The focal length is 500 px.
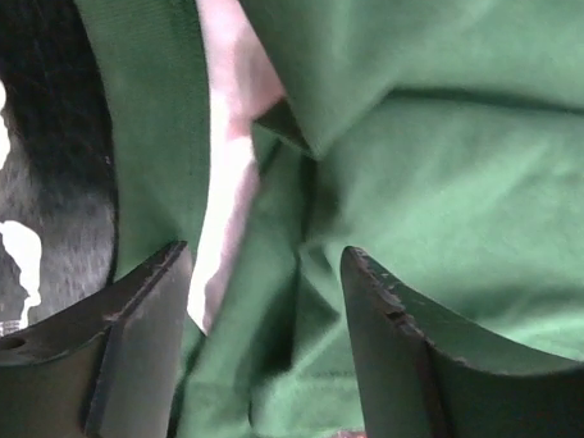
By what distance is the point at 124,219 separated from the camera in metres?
0.139

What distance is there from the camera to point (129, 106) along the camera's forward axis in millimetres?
119

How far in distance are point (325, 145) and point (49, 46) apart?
71 mm

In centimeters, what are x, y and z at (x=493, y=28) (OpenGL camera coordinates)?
(5.9, 5.6, -14.6)

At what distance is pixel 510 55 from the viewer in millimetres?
157

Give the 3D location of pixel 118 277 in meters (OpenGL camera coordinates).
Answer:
(-0.052, -0.017, -0.149)

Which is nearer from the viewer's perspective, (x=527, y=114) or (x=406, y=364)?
(x=406, y=364)

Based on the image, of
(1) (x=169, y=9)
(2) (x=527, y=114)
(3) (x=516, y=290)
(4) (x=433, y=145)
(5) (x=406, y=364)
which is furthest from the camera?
(3) (x=516, y=290)

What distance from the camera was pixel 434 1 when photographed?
0.120 meters

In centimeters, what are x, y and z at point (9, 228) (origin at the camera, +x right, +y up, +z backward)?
(-7.4, -0.3, -12.8)

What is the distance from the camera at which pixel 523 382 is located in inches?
1.78

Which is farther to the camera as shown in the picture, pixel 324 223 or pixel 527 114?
pixel 527 114

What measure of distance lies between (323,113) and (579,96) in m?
0.119

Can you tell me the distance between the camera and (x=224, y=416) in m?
0.190

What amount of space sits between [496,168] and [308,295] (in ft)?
0.249

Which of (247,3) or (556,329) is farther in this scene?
(556,329)

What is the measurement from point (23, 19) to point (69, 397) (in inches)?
3.16

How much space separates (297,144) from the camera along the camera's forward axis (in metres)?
0.136

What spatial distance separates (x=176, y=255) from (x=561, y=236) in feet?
0.519

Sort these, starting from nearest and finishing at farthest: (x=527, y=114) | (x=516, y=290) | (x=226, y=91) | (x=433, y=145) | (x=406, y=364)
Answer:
1. (x=406, y=364)
2. (x=226, y=91)
3. (x=433, y=145)
4. (x=527, y=114)
5. (x=516, y=290)

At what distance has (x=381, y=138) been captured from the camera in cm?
14.4

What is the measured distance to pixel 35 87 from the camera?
0.360 ft

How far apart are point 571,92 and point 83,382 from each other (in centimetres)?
18.9
